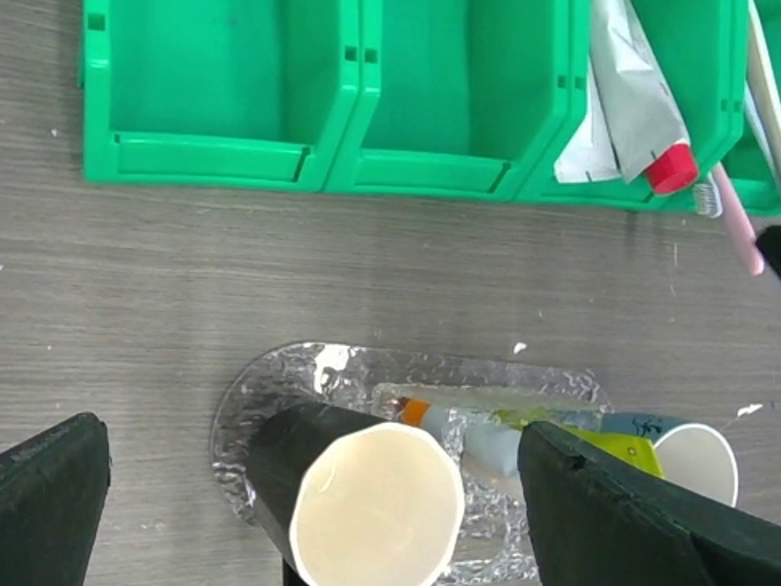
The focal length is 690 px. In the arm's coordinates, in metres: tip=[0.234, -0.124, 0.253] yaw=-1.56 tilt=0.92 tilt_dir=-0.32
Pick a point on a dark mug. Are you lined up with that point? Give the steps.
Dark mug: at (354, 477)
Spot straight below the gripper: (141, 372)
Offset right in the image ≈ 0.073 m
Offset up in the image ≈ -0.041 m
Image right, in the arm's axes = (cos(yaw), sin(yaw)) = (cos(-1.56), sin(-1.56)) = (0.011, -1.000)
Image up, in the arm's axes = (-sin(yaw), cos(yaw)) = (1.000, 0.011)
Move = offset right × image right + offset up × image up = 0.073 × (0.011, -1.000) + (-0.041) × (1.000, 0.011) = (-0.040, -0.073) m
Goal = tip + move = (0.234, -0.124) + (-0.040, -0.073) = (0.194, -0.197) m
Length of the move = √((-0.040)² + (-0.073)²) = 0.083 m
Lined up (within 0.02 m)? 0.083 ≥ 0.02, so no
